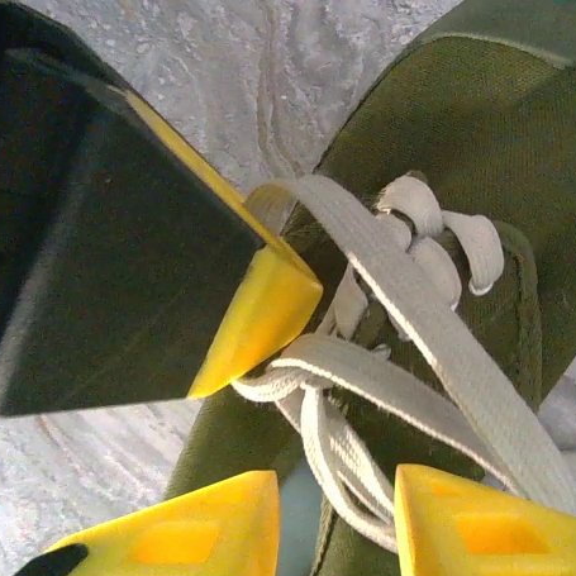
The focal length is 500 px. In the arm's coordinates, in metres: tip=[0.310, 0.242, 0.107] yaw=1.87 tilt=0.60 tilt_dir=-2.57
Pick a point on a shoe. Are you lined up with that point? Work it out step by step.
Shoe: at (546, 119)
Where the gripper would land if lowered straight down: (358, 463)
Offset right in the image ≈ 0.055 m
Offset up in the image ≈ 0.093 m
Image right, in the arm's axes = (cos(yaw), sin(yaw)) = (cos(1.87), sin(1.87)) = (-0.295, 0.956)
Image up, in the arm's axes = (-sin(yaw), cos(yaw)) = (-0.956, -0.295)
Move = offset right * image right + offset up * image up = 0.055 * (-0.295, 0.956) + 0.093 * (-0.956, -0.295) = (-0.105, 0.025) m
Goal = tip + move = (0.310, 0.242) + (-0.105, 0.025) = (0.205, 0.267) m
Distance to move = sqrt((-0.105)^2 + 0.025^2) = 0.108 m
Lined up (within 0.02 m)? 0.108 >= 0.02, so no
